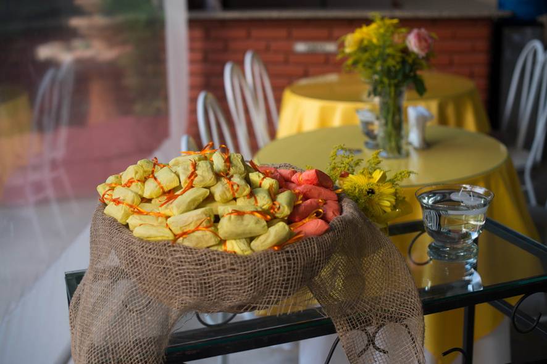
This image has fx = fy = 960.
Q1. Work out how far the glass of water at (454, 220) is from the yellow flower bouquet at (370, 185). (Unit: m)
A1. 0.189

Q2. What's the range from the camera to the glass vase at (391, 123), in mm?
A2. 2578

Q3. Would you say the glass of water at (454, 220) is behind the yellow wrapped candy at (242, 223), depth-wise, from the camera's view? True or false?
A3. True.

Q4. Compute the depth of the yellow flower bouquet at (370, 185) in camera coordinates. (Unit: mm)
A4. 1754

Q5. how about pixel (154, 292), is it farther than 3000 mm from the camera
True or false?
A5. False.

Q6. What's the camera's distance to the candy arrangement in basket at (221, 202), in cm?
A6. 155.8

